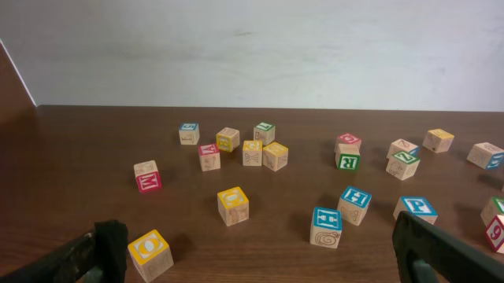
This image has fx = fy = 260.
* **the yellow cube @ x=231, y=197 offset from the fingertips along pointing direction (inches):** 7.0
* **the red-lettered cube @ x=147, y=177 left/right of gripper:** left
* **the red-lettered cube @ x=147, y=177 approach-axis distance ahead of gripper (inches):** 8.9
